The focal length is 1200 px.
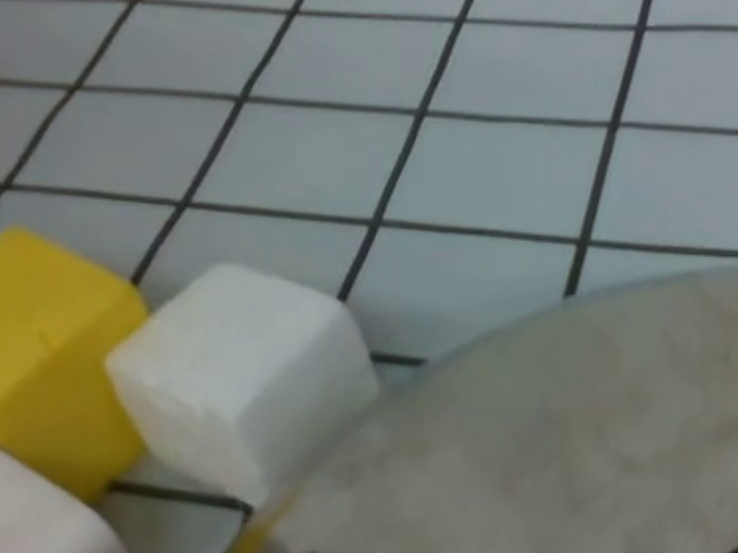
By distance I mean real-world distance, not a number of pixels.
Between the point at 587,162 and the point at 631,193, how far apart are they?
15mm

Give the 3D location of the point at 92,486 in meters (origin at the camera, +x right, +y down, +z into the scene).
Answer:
(-0.050, 0.038, 0.221)

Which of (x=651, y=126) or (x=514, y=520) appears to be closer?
(x=514, y=520)

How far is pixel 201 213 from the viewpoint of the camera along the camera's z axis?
0.925 feet

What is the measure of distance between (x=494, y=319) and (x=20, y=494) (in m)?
0.101

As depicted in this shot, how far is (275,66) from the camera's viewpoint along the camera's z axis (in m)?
0.318

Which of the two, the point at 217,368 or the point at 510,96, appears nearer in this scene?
the point at 217,368

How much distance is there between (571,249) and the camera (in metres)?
0.261

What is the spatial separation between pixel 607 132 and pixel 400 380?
0.088 metres

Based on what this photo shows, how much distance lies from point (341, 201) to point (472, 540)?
11.6 centimetres

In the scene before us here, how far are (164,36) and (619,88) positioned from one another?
12.2 centimetres

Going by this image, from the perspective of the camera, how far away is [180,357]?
8.18 inches

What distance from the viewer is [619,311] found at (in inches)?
8.21

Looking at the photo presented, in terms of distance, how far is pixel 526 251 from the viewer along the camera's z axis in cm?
26.2

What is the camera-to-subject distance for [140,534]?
21.7 centimetres

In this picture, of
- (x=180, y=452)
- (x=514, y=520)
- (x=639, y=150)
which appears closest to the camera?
(x=514, y=520)

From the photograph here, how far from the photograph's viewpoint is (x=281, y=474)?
0.210 meters

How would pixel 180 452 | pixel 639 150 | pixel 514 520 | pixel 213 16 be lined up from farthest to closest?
pixel 213 16
pixel 639 150
pixel 180 452
pixel 514 520

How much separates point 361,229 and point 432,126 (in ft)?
0.128

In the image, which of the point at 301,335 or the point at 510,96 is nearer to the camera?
the point at 301,335

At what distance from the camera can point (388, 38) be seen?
1.056ft

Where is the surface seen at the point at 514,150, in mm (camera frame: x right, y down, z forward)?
(34, -30, 286)

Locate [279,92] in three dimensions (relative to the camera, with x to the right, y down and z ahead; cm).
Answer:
(-2.2, -4.6, 31.0)
